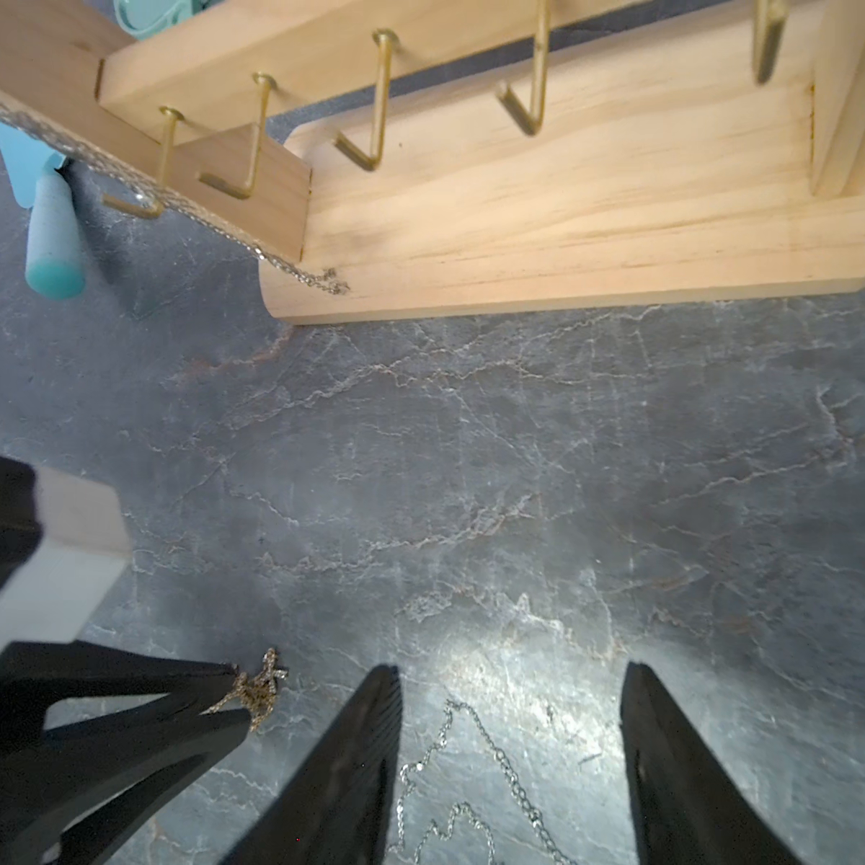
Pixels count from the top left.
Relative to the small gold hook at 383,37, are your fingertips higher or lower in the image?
Lower
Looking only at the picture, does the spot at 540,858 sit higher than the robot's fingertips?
No
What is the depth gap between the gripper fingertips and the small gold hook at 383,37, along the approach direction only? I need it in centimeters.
7.4 centimeters
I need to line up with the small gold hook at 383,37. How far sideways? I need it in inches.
Left by 1.2 inches
